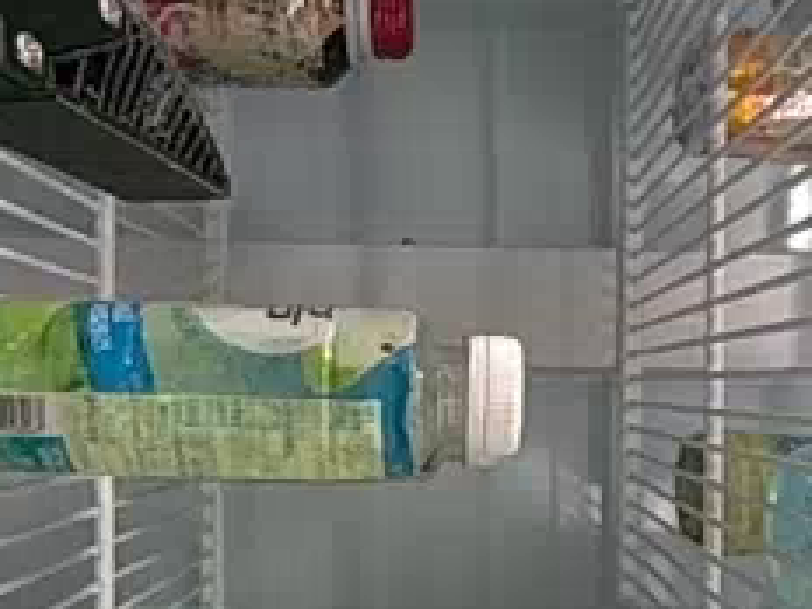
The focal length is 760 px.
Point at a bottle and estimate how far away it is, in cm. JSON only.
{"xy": [75, 386], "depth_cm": 22.7}
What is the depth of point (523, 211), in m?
0.542
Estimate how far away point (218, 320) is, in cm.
23.5
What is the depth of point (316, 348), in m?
0.233
